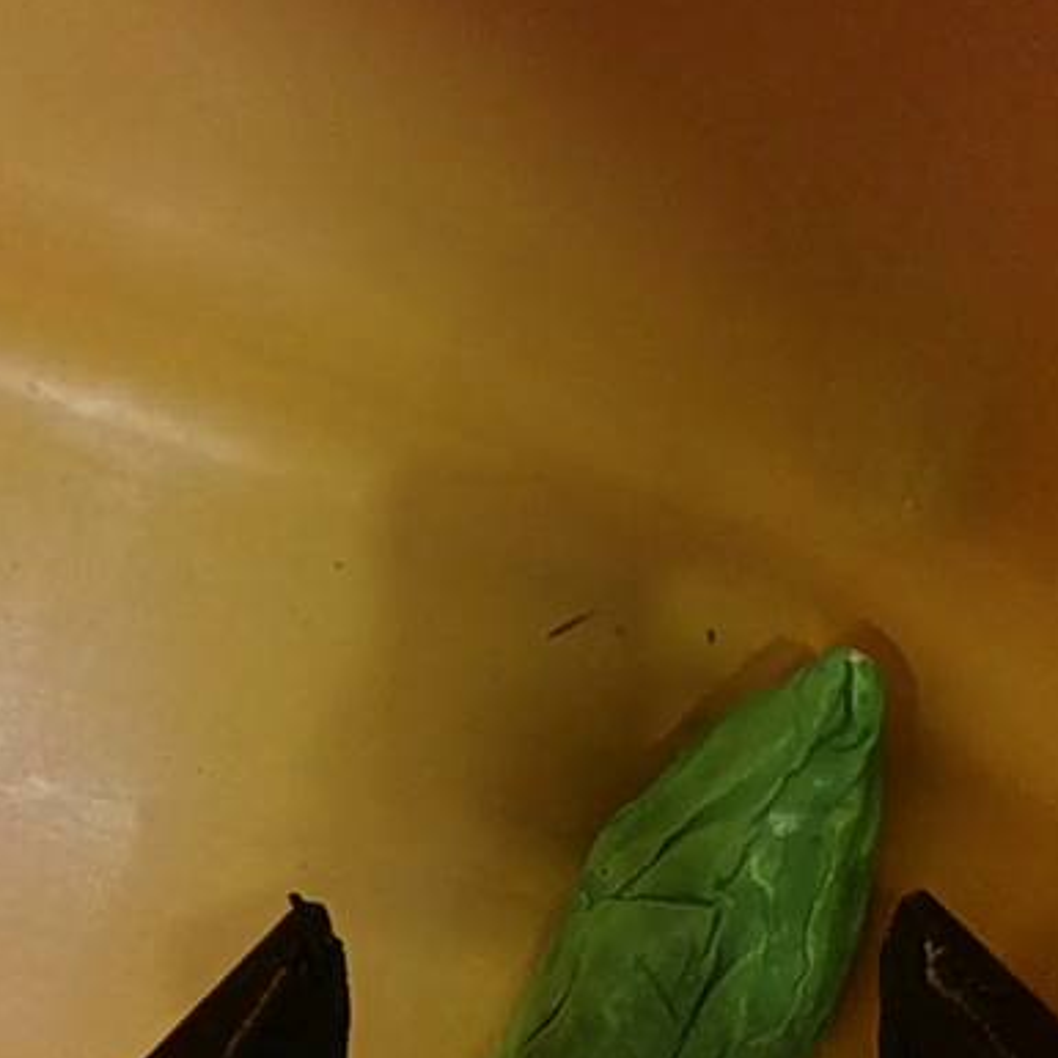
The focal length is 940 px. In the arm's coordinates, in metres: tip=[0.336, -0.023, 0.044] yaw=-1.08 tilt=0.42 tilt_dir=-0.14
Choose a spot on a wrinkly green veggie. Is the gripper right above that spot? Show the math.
Wrinkly green veggie: at (682, 993)
Going straight down, the gripper lands at: (546, 808)
Offset right in the picture ≈ 0.009 m
Offset up in the picture ≈ -0.011 m
Picture right, in the arm's axes = (cos(yaw), sin(yaw)) = (cos(-1.08), sin(-1.08)) = (0.471, -0.882)
Picture up, in the arm's axes = (-sin(yaw), cos(yaw)) = (0.882, 0.471)
Move = offset right * picture right + offset up * picture up = 0.009 * (0.471, -0.882) + (-0.011) * (0.882, 0.471) = (-0.005, -0.013) m
New position = tip + move = (0.336, -0.023) + (-0.005, -0.013) = (0.331, -0.036) m
Length of the move = sqrt((-0.005)^2 + (-0.013)^2) = 0.014 m
Lined up (within 0.02 m)? 0.014 < 0.02, so yes
